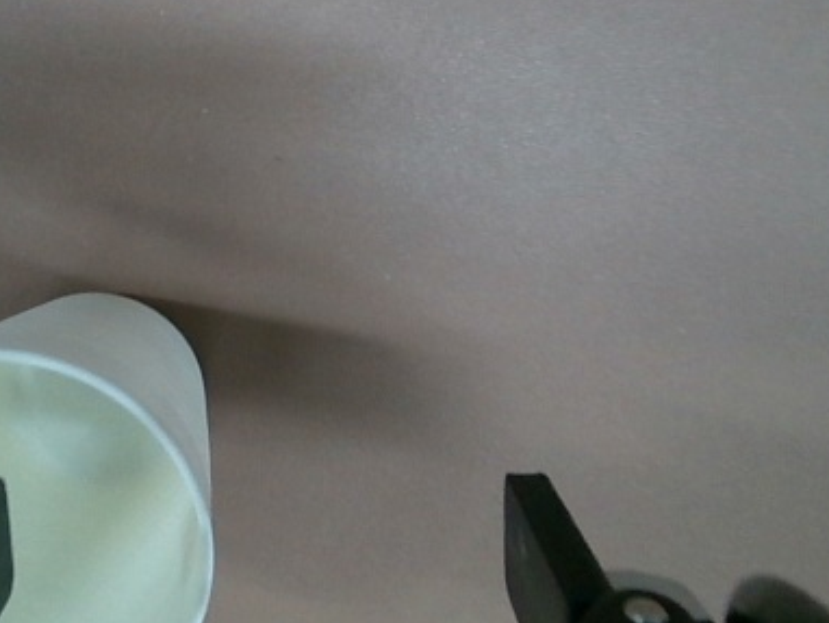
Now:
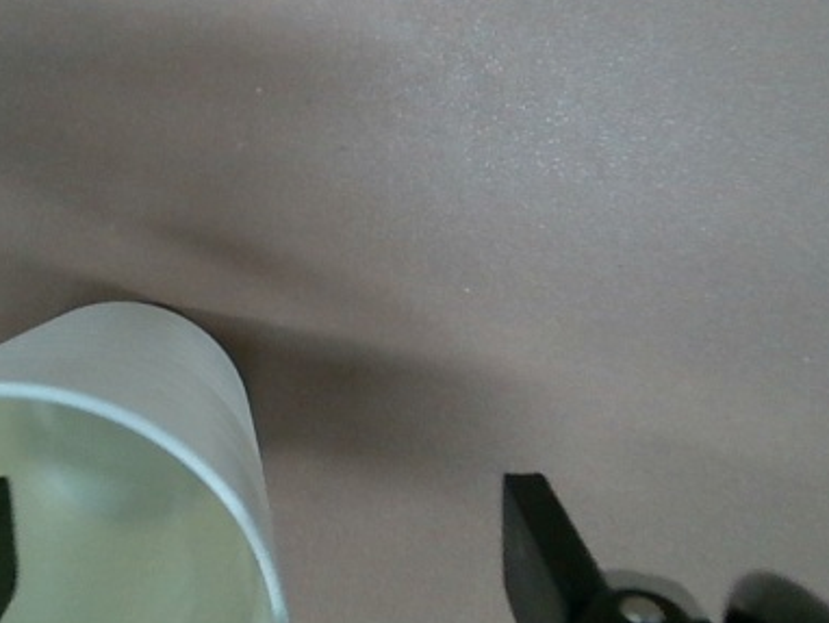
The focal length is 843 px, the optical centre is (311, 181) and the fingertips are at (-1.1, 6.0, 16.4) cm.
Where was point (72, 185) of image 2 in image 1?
[55, 179]
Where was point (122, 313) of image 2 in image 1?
[106, 300]
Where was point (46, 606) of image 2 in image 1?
[35, 552]
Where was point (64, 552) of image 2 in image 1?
[50, 504]
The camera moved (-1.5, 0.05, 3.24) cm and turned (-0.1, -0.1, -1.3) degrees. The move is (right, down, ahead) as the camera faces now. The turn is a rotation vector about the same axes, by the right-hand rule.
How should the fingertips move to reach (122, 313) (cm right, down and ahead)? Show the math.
Same point in image 1: (106, 300)
Lens distortion: small
With the camera's turn undone = (106, 300) rotated by (0.1, 0.1, 1.3) degrees = (105, 294)
Parallax in y = 294 − 313 = -19 px
Pixels from centre = 294 − 181 = 113 px
Depth = (focal length × move down − pixels from centre × move ahead) / parallax = (843 × 0.05 − 113 × 3.24) / (-19) = (42.15 − 366.12) / (-19) = -323.97 / (-19) = 17.1 cm
Right of the camera = (x − centre x) × depth / focal length = (122 − 311) × 17.1 / 843 = -3.8 cm
Down from the camera = (y − centre y) × depth / focal length = (313 − 181) × 17.1 / 843 = 2.7 cm
From the fingertips = (right, down, depth) − fingertips = (-3.8, 2.7, 17.1) − (-1.1, 6.0, 16.4) = (-2.7, -3.3, 0.7) cm
Is that point where the fingertips would close? no
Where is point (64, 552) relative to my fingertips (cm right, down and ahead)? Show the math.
Same point in image 1: (50, 504)
Lens distortion: small
With the camera's turn undone = (50, 504) rotated by (0.1, 0.1, 1.3) degrees = (45, 496)
Parallax in y = 496 − 552 = -56 px
Pixels from centre = 496 − 181 = 315 px
Depth = (focal length × move down − pixels from centre × move ahead) / parallax = (843 × 0.05 − 315 × 3.24) / (-56) = (42.15 − 1020.6) / (-56) = -978.45 / (-56) = 17.5 cm
Right of the camera = (x − centre x) × depth / focal length = (64 − 311) × 17.5 / 843 = -5.1 cm
Down from the camera = (y − centre y) × depth / focal length = (552 − 181) × 17.5 / 843 = 7.7 cm
From the fingertips = (right, down, depth) − fingertips = (-5.1, 7.7, 17.5) − (-1.1, 6.0, 16.4) = (-4.0, 1.7, 1.1) cm
Is that point where the fingertips would close? no
